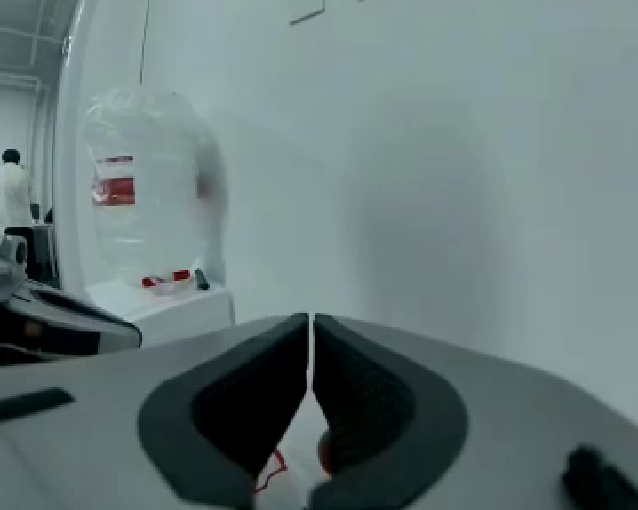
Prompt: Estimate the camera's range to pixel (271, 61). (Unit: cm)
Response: About 45.8 centimeters.

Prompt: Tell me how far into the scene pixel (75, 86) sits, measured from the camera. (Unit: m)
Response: About 0.721 meters.

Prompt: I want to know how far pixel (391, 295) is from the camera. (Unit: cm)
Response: About 44.0 centimeters.

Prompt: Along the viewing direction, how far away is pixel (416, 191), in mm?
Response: About 378 millimeters.

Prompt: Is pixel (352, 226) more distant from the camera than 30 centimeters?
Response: Yes.

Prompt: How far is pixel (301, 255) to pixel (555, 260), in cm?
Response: About 41.3 centimeters.

